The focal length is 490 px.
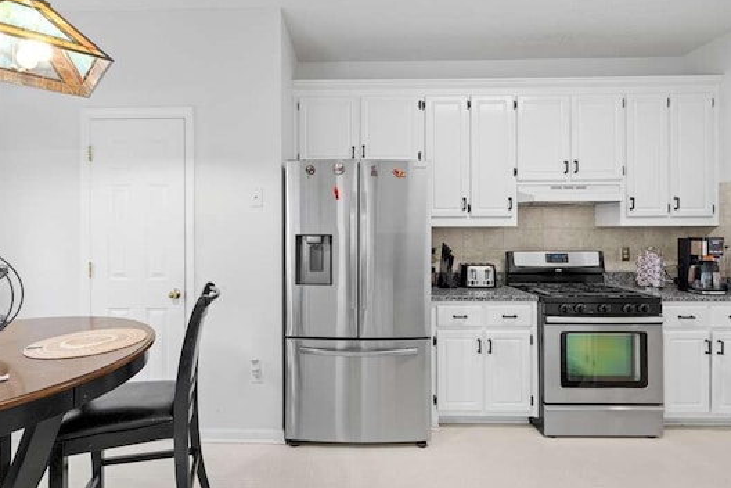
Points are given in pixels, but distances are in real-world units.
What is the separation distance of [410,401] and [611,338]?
1.40 m

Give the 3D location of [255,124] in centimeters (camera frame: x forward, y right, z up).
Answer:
(312, -71, 77)

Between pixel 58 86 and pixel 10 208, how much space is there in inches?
62.7

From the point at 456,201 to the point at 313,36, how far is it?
160 centimetres

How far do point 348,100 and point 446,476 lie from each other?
8.52ft

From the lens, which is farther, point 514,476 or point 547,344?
point 547,344

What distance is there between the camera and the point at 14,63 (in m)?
1.85

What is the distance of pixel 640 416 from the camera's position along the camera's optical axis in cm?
321

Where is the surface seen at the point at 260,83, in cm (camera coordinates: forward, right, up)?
(312, -67, 103)

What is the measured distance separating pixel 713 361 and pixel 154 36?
428 centimetres

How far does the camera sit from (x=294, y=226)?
3059 mm

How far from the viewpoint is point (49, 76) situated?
6.39 feet

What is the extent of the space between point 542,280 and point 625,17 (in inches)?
75.6

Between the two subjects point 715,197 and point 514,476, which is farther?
point 715,197

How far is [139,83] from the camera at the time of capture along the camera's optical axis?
10.2ft

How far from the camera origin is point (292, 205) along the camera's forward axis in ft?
10.0

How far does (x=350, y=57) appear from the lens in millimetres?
3957

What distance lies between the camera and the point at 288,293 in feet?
10.0

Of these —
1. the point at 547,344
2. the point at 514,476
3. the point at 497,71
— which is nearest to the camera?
the point at 514,476

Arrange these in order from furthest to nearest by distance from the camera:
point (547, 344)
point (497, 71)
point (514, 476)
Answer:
point (497, 71), point (547, 344), point (514, 476)

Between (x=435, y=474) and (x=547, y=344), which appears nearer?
(x=435, y=474)

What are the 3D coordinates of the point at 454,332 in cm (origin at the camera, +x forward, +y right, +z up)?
(336, 61, -61)

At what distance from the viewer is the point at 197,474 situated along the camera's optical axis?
2368 millimetres
